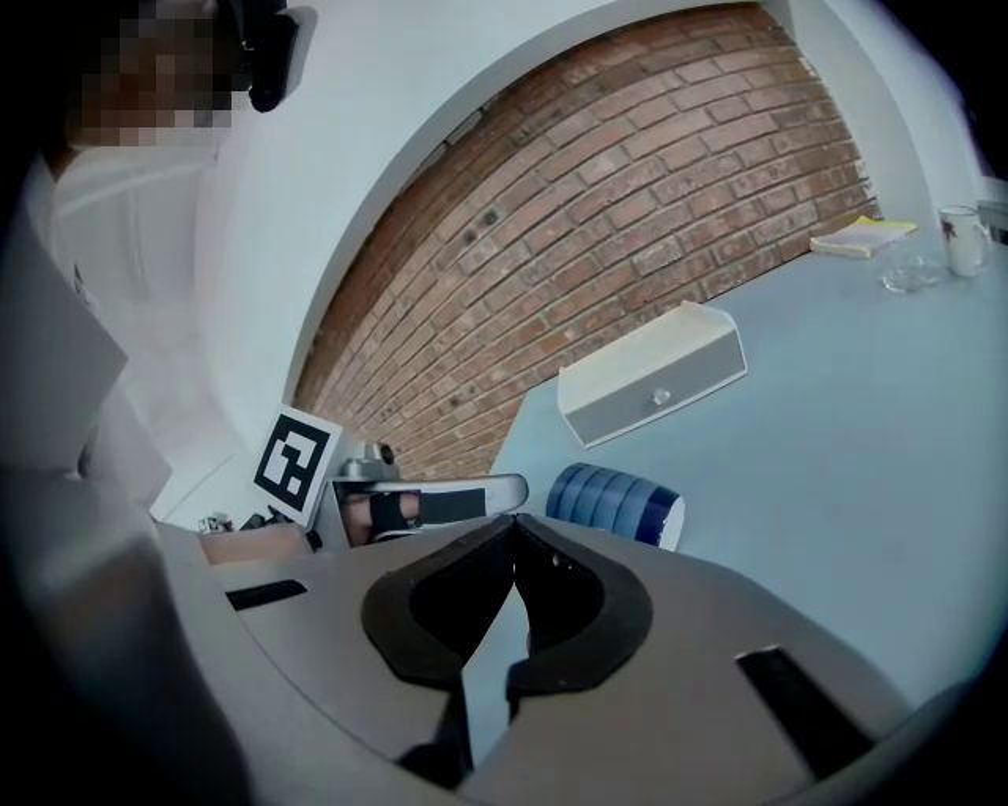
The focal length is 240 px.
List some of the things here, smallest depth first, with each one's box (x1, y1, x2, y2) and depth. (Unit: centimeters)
blue cylindrical container: [547, 463, 685, 551], 14.7 cm
white drawer box: [558, 302, 747, 447], 23.6 cm

